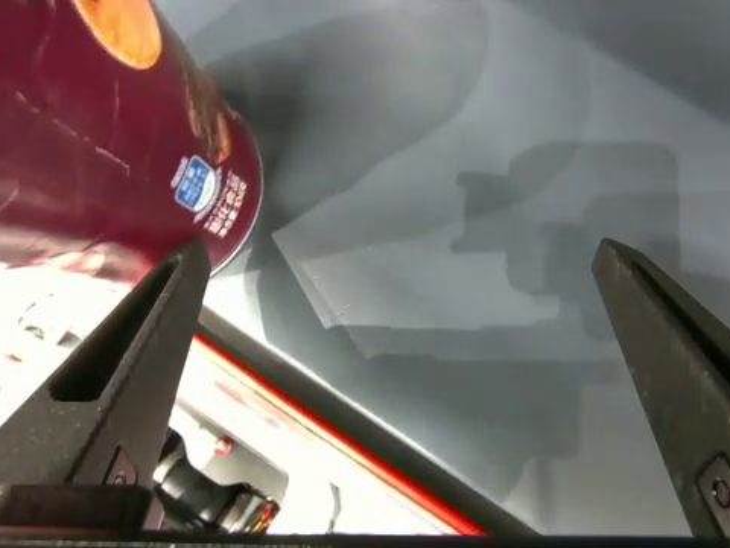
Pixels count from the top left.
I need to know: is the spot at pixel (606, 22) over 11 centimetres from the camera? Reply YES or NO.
YES
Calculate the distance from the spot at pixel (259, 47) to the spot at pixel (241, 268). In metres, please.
I get 0.073 metres.
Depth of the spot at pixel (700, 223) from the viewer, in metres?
The camera is 0.149 metres from the spot at pixel (700, 223).
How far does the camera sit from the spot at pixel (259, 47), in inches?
About 6.4 inches from the camera.
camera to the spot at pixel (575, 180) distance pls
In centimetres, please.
Close to 15.2 centimetres.
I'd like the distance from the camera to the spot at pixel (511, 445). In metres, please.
I'd say 0.141 metres.
